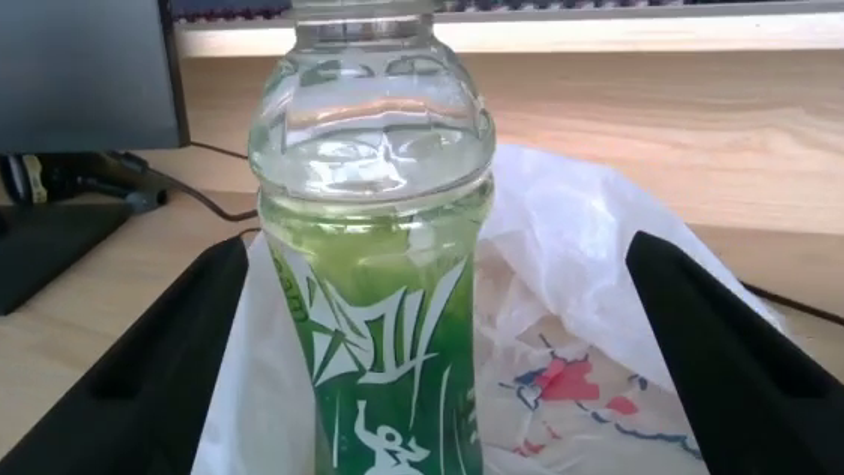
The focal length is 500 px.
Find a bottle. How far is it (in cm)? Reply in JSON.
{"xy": [377, 302], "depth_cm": 14.0}
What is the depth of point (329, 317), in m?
0.15
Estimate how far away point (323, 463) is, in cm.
19.9
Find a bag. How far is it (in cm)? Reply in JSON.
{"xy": [589, 239], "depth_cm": 29.7}
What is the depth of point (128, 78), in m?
0.37
